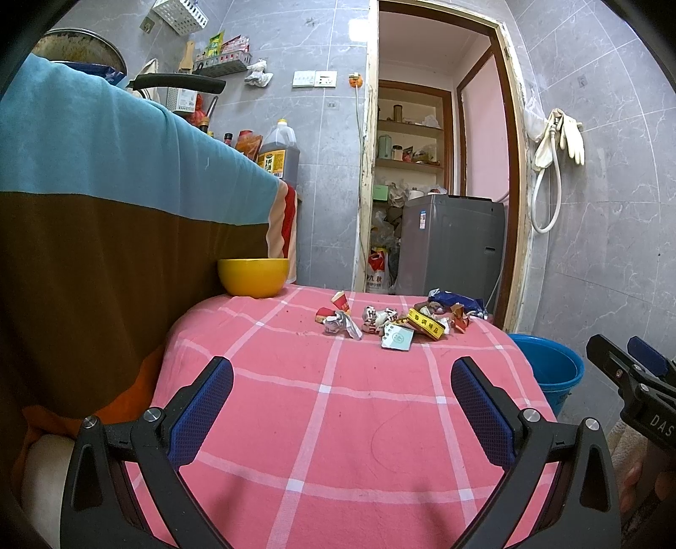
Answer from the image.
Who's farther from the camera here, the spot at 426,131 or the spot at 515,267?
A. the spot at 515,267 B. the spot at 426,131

B. the spot at 426,131

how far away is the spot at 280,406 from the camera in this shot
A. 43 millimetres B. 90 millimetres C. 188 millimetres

C. 188 millimetres

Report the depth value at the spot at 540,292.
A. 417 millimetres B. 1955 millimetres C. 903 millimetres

C. 903 millimetres

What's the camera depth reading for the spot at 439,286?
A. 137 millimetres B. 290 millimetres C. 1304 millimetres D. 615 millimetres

C. 1304 millimetres

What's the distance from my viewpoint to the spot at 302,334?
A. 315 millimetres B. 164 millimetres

A. 315 millimetres

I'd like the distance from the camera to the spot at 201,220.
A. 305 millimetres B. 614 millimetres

A. 305 millimetres

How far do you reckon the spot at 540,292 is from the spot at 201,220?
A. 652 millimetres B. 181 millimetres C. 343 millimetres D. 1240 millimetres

D. 1240 millimetres

